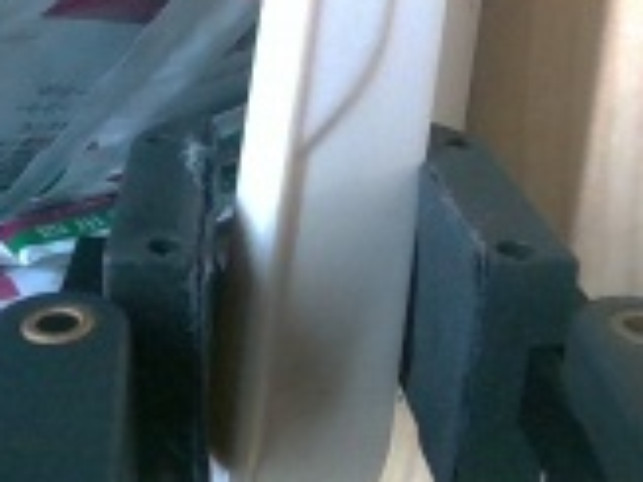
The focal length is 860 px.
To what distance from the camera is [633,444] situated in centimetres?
6.2

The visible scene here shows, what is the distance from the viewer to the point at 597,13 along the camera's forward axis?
0.129 m

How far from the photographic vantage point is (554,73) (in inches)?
5.31

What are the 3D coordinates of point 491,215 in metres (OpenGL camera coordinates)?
(0.015, 0.002, -0.080)

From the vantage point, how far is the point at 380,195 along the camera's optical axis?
0.286 ft

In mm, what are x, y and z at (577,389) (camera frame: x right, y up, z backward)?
(19, -11, -70)

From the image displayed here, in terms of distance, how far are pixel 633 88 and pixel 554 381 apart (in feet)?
0.212

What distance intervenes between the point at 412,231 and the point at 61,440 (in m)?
0.044

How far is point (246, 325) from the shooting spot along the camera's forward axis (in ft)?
0.277

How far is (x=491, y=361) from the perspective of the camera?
77 millimetres

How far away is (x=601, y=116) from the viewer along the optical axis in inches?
5.01

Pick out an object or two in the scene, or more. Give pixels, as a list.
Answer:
- sachets (61, 25)

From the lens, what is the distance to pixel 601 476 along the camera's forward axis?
65mm
